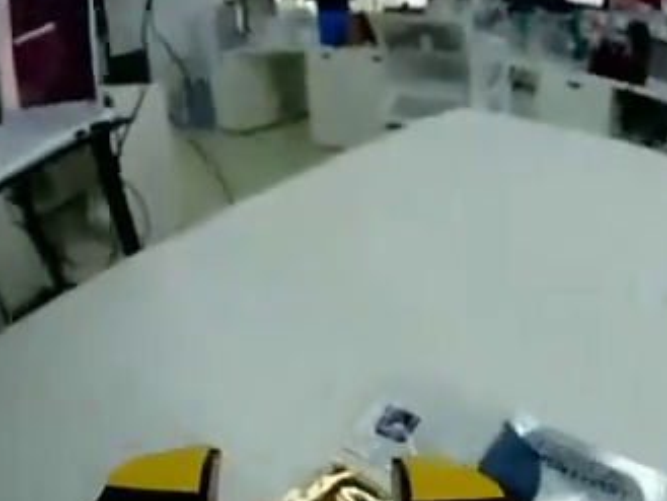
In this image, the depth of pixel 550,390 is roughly 0.249 metres.
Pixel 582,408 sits 0.232 metres from the camera.
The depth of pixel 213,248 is 0.431 metres.
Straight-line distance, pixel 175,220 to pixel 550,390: 2.083 metres.
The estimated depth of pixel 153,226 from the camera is 1.998 metres.
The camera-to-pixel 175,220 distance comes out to 2.086 metres.
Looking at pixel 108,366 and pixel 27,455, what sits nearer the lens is pixel 27,455.
